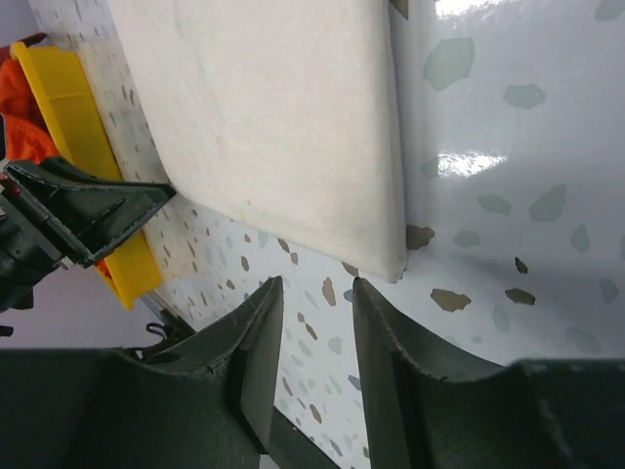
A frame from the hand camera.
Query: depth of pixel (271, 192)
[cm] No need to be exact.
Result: 24cm
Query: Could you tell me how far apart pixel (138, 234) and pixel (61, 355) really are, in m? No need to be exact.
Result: 0.59m
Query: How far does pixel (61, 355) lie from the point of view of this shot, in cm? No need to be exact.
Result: 3cm
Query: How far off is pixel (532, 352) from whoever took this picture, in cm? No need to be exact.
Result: 14cm
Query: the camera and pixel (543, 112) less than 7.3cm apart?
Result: no
